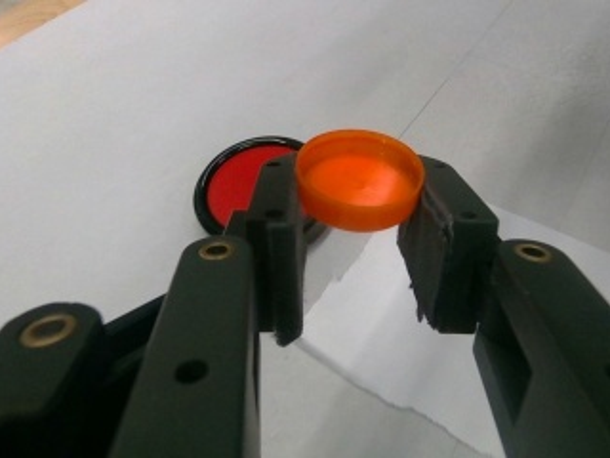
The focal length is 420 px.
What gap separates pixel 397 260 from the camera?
0.608 feet

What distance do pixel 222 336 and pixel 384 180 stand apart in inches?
1.83

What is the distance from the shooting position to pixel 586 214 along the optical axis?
190mm

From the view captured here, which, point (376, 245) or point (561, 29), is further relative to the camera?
point (561, 29)

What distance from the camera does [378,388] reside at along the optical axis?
0.156 metres

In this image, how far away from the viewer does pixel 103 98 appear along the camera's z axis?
27.3 centimetres

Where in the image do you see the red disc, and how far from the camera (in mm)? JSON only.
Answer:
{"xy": [239, 186], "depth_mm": 204}

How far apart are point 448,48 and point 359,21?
0.069 meters

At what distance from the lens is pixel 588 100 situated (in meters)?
0.232

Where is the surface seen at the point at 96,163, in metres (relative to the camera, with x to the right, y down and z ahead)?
(-0.118, -0.037, 0.239)

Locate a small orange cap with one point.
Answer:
(359, 178)

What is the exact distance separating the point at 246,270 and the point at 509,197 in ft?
0.568

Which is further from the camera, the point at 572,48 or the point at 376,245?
the point at 572,48

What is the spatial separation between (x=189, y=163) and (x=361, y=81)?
0.117m

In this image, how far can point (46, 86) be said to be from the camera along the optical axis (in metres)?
0.287

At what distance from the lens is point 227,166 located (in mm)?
212

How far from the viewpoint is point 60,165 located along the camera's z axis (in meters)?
0.241

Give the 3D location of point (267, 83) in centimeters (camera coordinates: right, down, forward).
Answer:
(-2.4, -9.4, 26.7)

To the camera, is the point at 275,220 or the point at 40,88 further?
the point at 40,88
